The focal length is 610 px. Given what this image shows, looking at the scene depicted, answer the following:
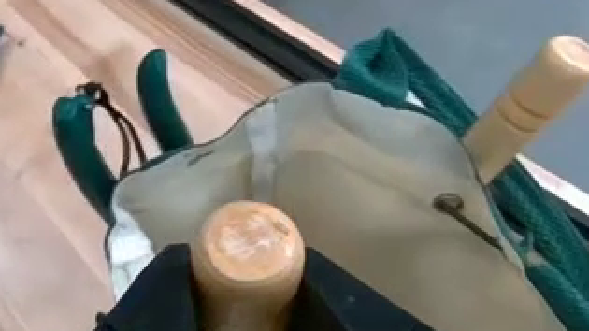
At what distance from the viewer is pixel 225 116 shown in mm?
414

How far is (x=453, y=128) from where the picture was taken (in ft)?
0.730

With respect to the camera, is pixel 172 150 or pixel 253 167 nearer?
pixel 172 150

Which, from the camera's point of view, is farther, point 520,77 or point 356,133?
point 356,133

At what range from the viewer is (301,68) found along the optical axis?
416 mm

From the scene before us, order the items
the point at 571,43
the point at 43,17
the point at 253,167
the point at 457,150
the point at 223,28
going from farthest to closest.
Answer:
1. the point at 43,17
2. the point at 223,28
3. the point at 253,167
4. the point at 457,150
5. the point at 571,43

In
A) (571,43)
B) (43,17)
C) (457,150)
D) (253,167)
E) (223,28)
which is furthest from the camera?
(43,17)

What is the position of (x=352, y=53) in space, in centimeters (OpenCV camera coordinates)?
(2.0, -4.1, 23.0)

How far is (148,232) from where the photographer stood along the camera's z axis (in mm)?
217

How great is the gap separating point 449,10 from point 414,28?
0.377 feet

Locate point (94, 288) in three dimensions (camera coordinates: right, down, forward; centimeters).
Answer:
(-11.9, 7.4, 34.6)

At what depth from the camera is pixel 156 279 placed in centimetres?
8.7

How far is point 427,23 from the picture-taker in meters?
1.662

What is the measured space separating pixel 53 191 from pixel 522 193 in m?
0.295

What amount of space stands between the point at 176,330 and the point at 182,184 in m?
0.150

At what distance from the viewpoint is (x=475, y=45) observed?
159.5cm

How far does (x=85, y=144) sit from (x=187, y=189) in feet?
0.135

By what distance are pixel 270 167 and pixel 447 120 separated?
7.0cm

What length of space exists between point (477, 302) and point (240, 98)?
0.748 feet

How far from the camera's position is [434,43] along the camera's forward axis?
5.292 feet

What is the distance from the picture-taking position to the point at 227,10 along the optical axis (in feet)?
1.519

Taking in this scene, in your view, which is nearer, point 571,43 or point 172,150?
point 571,43

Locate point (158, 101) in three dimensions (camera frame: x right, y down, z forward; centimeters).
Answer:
(-4.9, -2.3, 21.1)
